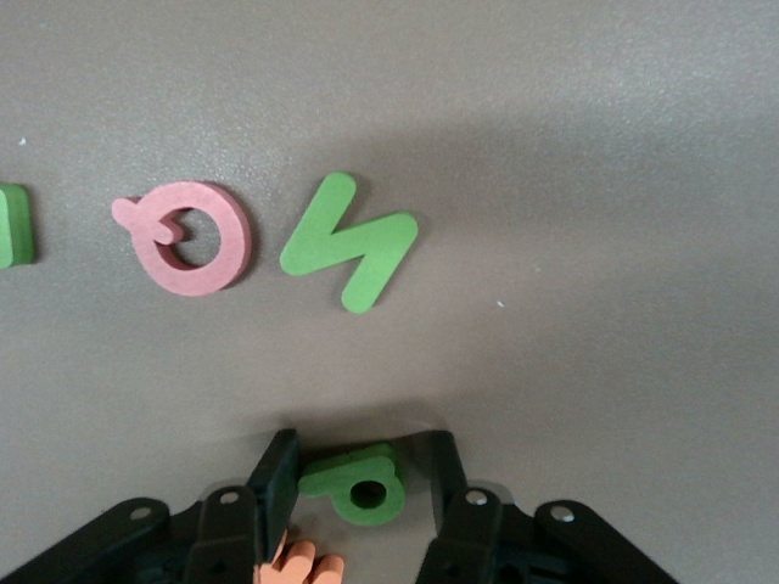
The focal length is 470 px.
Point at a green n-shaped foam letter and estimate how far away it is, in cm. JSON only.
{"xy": [17, 243], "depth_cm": 13.5}
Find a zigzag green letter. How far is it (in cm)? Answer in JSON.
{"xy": [382, 240], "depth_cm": 13.1}
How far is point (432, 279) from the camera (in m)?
0.142
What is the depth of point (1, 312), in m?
0.146
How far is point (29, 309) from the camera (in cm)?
14.5
